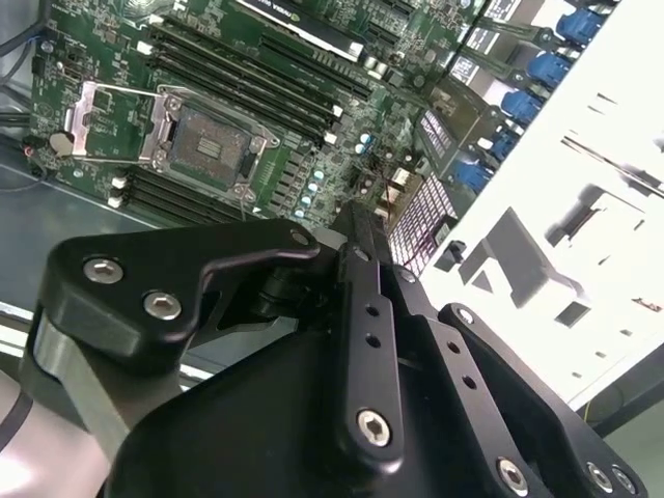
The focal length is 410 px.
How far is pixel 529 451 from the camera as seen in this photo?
0.289 feet

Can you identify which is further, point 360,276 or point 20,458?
point 20,458

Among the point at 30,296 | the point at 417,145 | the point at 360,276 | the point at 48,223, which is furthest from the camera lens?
the point at 30,296

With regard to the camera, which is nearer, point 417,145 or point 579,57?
point 579,57

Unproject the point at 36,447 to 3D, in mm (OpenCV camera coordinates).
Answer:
(-274, 187, 379)

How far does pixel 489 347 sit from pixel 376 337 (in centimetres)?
3.8

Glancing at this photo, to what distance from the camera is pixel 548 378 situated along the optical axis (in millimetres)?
504

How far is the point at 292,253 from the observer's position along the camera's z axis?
0.104 m

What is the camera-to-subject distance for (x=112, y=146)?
348 mm

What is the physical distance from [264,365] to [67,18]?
0.342 m

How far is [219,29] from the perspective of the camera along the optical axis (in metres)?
0.297

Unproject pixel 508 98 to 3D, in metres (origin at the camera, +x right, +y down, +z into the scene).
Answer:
(0.090, -0.075, 0.206)

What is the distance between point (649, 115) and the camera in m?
0.330

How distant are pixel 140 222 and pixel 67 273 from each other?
0.337m

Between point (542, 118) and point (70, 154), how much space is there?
357mm

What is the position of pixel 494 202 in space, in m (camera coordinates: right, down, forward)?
(0.079, -0.021, 0.198)

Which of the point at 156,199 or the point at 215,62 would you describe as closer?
the point at 215,62

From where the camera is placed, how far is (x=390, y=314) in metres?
0.095

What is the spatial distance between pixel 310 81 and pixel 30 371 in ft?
0.927

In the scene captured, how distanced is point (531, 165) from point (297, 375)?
160mm

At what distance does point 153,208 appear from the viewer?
375 mm

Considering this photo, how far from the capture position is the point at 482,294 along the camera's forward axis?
43.7 centimetres

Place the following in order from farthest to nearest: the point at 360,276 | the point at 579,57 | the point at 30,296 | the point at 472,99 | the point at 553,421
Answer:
the point at 30,296 → the point at 472,99 → the point at 579,57 → the point at 360,276 → the point at 553,421
